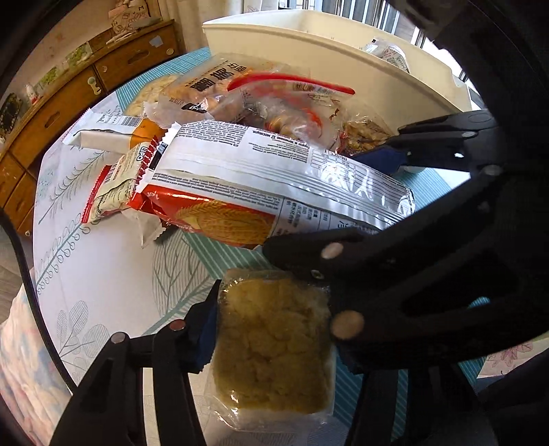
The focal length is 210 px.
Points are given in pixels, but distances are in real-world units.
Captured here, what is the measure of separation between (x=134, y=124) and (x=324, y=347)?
0.217 metres

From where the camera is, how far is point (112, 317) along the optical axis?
0.114m

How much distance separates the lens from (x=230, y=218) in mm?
85

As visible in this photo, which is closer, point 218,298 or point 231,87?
point 218,298

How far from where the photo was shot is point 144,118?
0.457 ft

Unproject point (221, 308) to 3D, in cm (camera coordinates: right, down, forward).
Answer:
(-2.5, 3.7, 9.8)

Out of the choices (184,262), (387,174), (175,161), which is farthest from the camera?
(184,262)

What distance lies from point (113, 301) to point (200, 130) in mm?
134

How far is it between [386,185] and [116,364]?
147mm

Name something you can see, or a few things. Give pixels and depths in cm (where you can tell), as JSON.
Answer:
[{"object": "patterned tablecloth", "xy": [102, 267], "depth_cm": 12.8}, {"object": "clear-wrapped yellow crumbly cake", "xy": [275, 347]}]

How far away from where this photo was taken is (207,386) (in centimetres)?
9.9

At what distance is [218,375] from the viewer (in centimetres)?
8.3

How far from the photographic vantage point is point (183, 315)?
0.118 metres

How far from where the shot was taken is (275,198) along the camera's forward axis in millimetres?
85

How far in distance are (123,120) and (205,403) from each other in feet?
0.783

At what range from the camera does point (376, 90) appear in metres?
0.114

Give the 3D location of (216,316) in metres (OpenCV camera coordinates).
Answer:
(-0.026, 0.038, 0.089)

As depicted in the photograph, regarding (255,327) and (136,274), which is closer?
(255,327)
